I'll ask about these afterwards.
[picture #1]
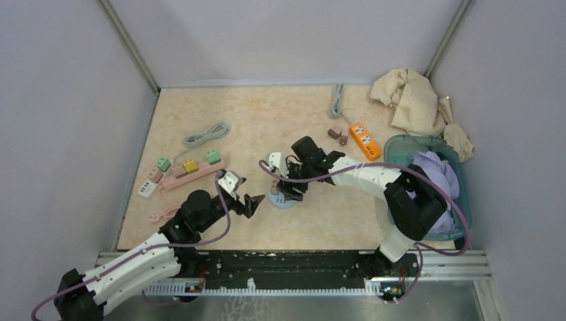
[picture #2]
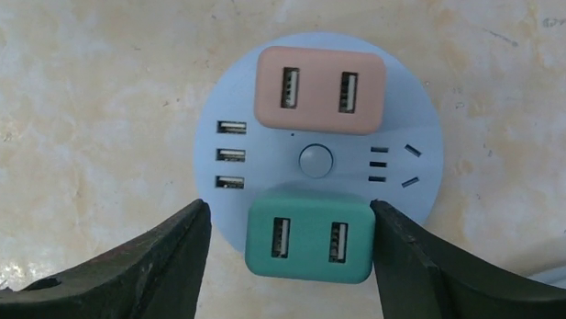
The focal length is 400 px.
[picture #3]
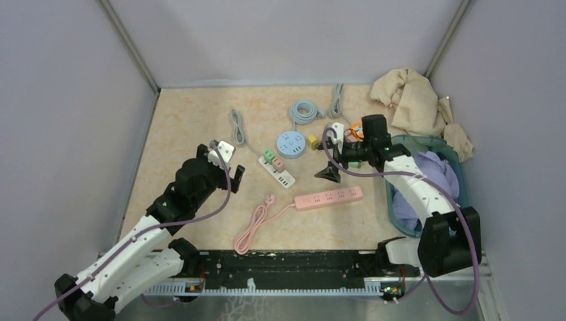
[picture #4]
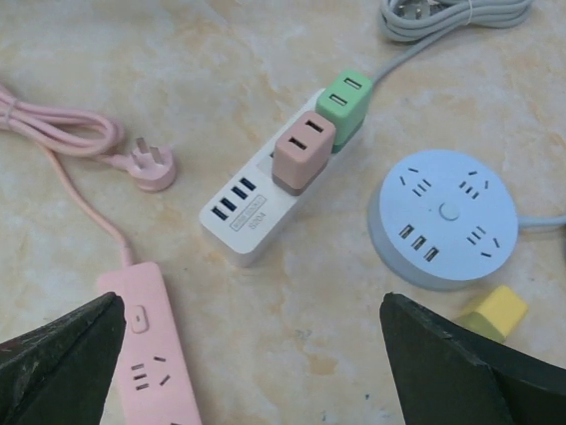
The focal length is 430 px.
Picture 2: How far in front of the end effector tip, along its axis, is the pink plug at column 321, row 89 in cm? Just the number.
1.2
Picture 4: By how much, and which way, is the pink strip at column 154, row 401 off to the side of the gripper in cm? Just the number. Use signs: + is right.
-6.6
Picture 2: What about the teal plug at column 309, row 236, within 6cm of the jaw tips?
yes
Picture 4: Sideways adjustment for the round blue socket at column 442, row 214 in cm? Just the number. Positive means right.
+13.6
